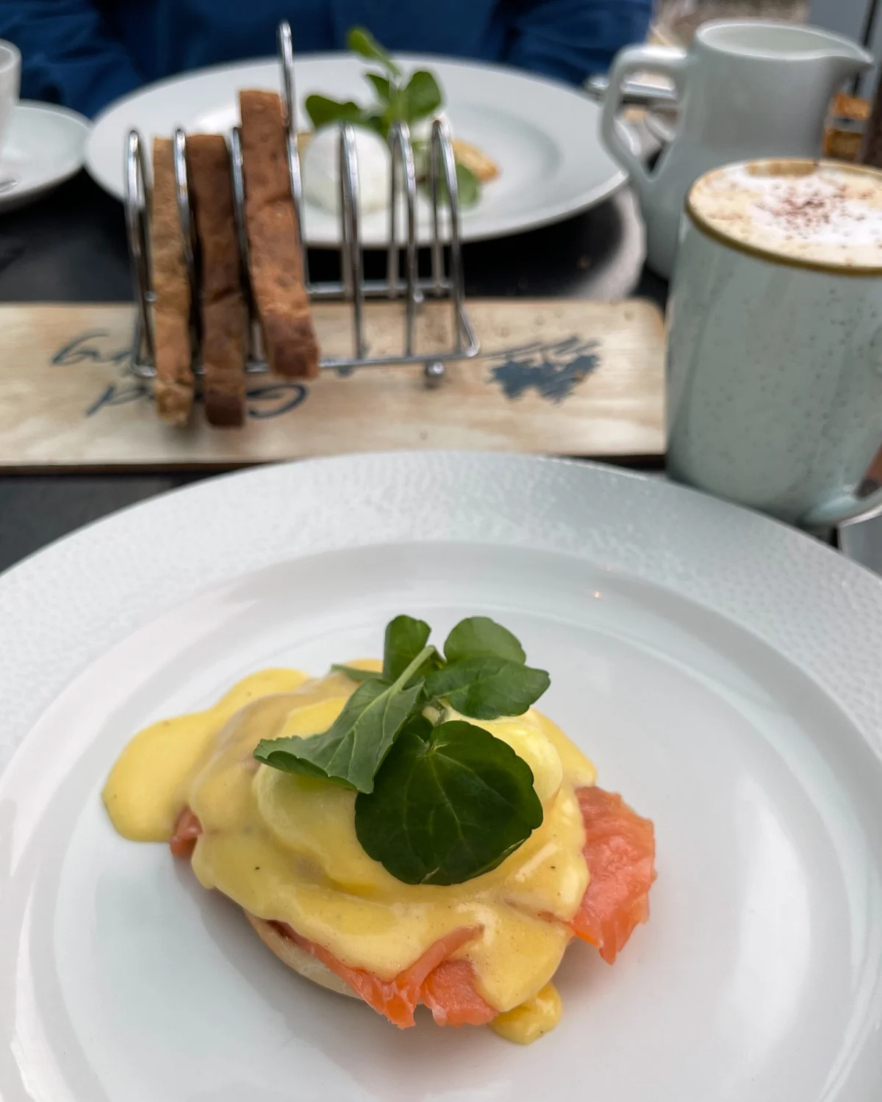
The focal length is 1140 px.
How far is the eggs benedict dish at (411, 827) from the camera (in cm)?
29.6
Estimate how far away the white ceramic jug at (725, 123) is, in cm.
51.1
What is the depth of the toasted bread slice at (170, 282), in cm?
46.2
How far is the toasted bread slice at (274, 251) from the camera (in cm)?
46.8
